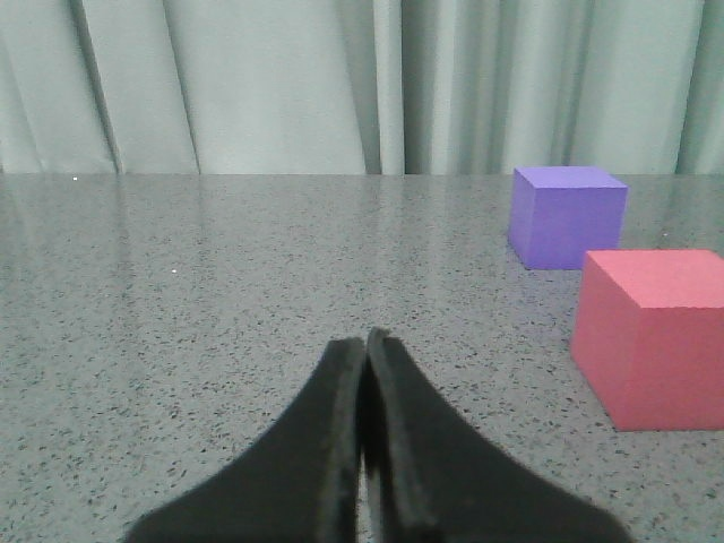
1. Is the claw hovering to the right of the pink-red block at x=647, y=344? (Y/N)
N
2. Does the purple block at x=567, y=208 have to move farther from or closer to the camera to get to the pink-red block at x=647, y=344?
Closer
3. Which way must the purple block at x=567, y=208 move, left or right in the image, to line up with the gripper?
Left
4. Up or down in the image: which way must the purple block at x=567, y=208 move to reach the pink-red block at x=647, y=344?
Down
